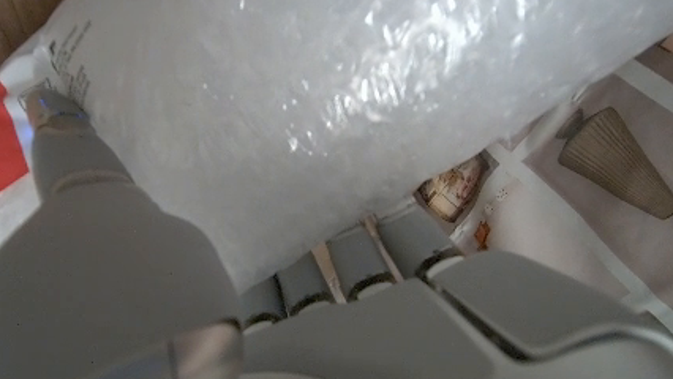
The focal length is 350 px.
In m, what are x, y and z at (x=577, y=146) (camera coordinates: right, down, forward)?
(0.284, -0.046, 0.502)

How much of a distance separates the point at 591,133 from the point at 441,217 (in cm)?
24.1

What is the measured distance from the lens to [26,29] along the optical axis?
6.78 inches

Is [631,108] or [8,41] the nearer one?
[8,41]

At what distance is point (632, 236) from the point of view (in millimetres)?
473

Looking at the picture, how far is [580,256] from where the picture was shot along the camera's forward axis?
51.9cm

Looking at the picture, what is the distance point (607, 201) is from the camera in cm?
48.7

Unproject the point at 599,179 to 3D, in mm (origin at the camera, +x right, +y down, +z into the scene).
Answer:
(301, -8, 489)

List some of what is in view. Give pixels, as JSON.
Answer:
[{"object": "roll", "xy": [402, 67]}]

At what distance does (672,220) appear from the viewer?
0.446 metres

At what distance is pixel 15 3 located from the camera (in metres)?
0.162

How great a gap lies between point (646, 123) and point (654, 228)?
0.342 ft

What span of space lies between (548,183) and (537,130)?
2.64 inches

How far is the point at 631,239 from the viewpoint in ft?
1.558

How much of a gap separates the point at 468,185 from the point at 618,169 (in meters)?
0.184

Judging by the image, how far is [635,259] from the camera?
47.4 centimetres
